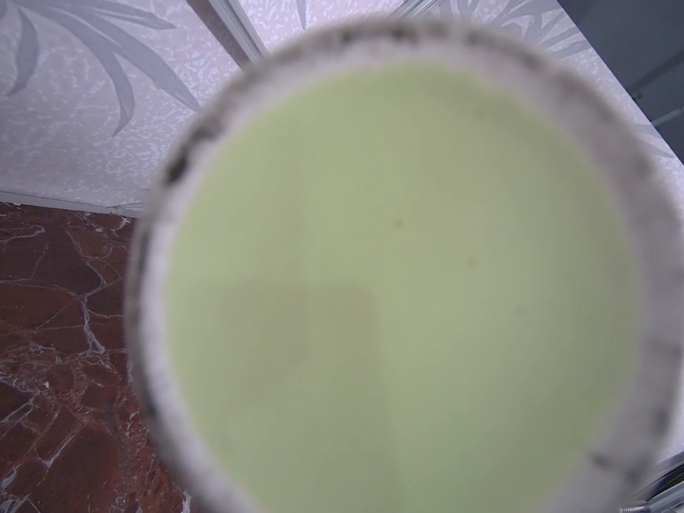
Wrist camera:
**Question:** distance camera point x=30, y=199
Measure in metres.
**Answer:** ~0.423m

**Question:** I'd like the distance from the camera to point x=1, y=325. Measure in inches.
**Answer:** ~12.2in

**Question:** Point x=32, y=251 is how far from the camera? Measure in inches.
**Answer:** ~14.8in

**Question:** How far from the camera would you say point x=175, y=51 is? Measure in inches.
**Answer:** ~15.9in

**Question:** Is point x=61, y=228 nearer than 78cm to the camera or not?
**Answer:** yes

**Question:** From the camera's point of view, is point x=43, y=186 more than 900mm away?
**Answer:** no

